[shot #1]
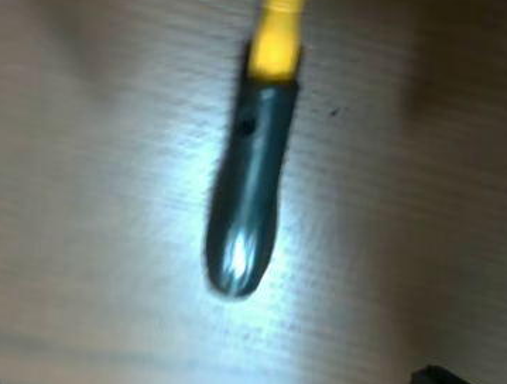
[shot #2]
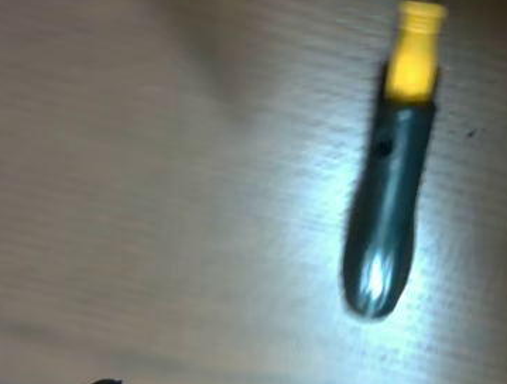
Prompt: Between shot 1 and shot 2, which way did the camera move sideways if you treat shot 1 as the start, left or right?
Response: left

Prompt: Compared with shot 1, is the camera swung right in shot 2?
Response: no

